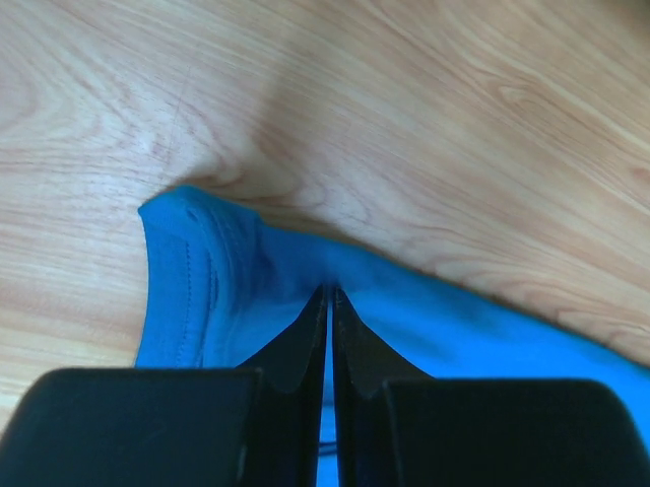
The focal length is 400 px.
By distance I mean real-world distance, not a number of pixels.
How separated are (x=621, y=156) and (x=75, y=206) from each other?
0.201 metres

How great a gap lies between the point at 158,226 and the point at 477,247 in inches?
4.72

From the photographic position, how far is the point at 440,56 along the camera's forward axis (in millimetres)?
129

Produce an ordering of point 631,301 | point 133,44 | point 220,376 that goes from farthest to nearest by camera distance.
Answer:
point 631,301 > point 133,44 > point 220,376

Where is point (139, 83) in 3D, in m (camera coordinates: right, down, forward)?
(-0.056, -0.048, 0.115)

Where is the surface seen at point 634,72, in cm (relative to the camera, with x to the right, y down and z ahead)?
(11.2, -6.4, 14.5)

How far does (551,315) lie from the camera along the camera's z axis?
7.17 inches

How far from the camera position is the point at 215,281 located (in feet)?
0.457

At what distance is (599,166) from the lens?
6.18 inches

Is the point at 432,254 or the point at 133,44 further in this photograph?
the point at 432,254

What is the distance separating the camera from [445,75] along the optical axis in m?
0.132

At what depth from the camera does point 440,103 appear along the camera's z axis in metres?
0.135

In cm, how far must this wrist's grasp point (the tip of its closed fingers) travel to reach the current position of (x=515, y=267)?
8.2

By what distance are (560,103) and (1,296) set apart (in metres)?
0.206

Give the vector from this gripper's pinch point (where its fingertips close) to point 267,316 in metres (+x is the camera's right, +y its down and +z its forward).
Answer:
(-0.023, 0.006, 0.003)

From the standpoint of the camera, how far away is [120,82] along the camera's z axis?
0.375 ft

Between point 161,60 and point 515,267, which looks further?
point 515,267

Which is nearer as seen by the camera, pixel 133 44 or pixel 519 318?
pixel 133 44

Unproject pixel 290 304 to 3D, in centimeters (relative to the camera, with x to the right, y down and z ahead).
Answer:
(-1.6, 2.2, 15.1)

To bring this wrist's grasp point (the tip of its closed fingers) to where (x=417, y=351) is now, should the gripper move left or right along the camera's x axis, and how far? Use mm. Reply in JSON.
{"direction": "right", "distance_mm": 39}

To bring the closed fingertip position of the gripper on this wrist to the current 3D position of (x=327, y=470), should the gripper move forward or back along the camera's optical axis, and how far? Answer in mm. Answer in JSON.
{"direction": "forward", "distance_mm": 33}

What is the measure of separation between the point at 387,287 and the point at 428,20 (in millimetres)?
94

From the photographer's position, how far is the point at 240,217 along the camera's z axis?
133mm

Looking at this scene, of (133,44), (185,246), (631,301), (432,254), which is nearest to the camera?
(133,44)

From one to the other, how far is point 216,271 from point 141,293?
2.9cm

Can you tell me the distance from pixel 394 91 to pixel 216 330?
10.5cm

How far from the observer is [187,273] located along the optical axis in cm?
13.7
